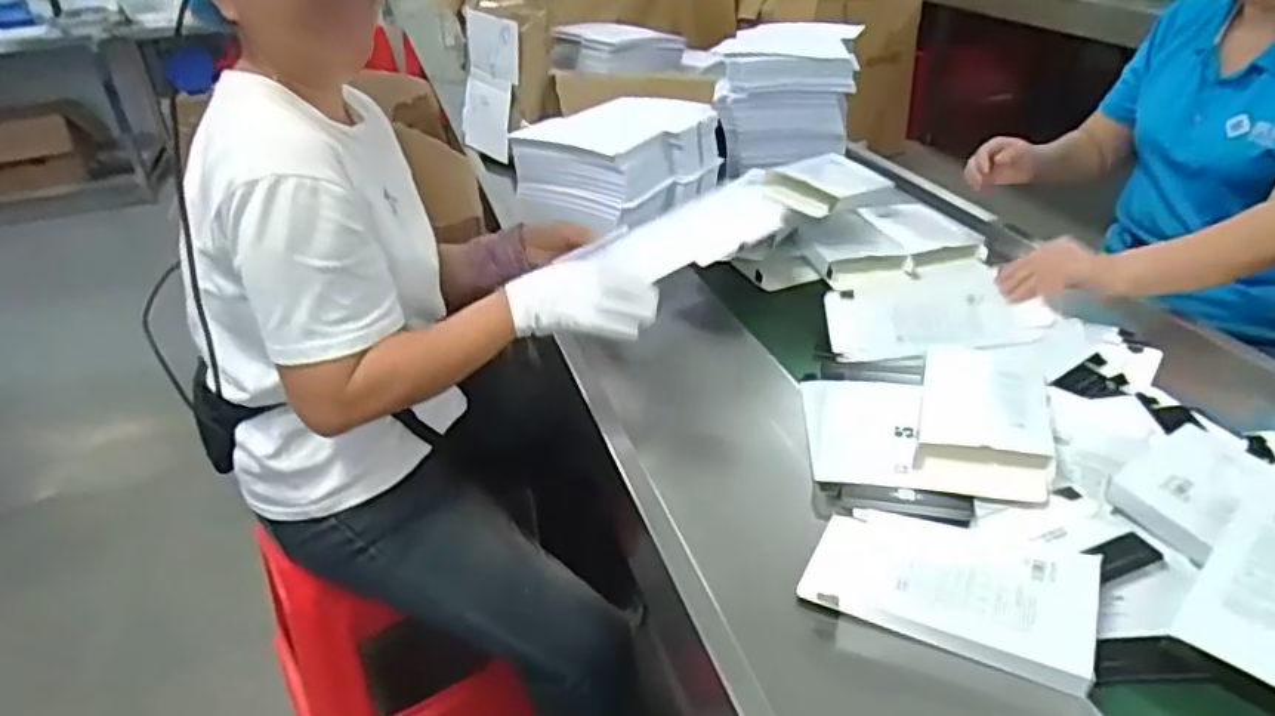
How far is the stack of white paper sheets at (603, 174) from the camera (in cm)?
131.2
